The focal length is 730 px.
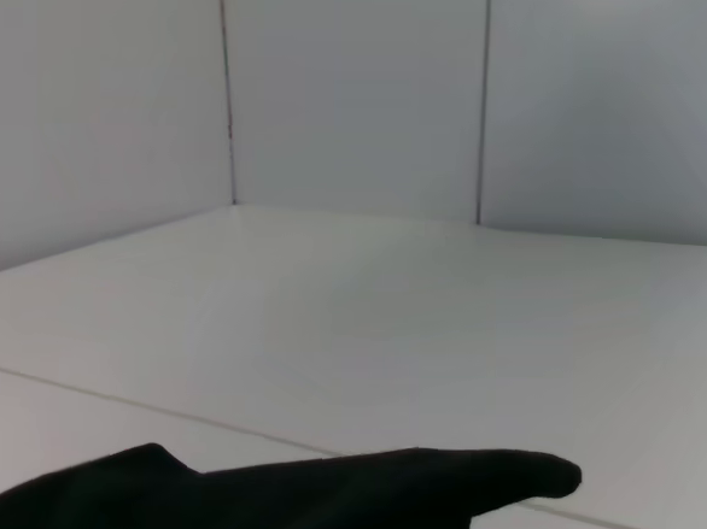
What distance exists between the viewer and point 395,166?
1.01 m

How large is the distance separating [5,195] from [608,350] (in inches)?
26.68

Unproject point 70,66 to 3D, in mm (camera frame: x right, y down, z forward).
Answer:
(-344, -241, 895)

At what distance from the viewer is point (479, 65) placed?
917 mm

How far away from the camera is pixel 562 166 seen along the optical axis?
2.951 ft

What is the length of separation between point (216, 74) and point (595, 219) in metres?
0.59

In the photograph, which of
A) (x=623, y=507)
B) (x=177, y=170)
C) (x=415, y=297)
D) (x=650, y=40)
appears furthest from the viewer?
(x=177, y=170)

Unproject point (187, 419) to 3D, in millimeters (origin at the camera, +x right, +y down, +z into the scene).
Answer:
(-104, 98, 462)

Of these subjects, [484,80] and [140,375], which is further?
[484,80]

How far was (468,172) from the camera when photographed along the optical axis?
0.96 m

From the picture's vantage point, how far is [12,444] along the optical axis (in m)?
0.44

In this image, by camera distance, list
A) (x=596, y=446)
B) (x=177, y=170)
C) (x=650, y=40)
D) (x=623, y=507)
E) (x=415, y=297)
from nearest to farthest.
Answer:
(x=623, y=507)
(x=596, y=446)
(x=415, y=297)
(x=650, y=40)
(x=177, y=170)

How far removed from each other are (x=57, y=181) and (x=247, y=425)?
57.8 cm

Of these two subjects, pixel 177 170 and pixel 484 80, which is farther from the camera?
pixel 177 170

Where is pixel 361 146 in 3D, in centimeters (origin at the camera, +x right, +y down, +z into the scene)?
(1.1, -16.7, 102.7)

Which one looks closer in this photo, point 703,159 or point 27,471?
point 27,471

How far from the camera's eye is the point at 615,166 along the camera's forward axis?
871mm

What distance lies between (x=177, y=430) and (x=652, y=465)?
10.70 inches

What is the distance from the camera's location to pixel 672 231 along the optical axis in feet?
2.82

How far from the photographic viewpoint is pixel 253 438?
437 mm

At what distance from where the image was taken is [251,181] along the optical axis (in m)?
1.14

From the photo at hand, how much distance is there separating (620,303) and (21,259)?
2.206 ft

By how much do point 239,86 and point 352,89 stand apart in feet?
0.65
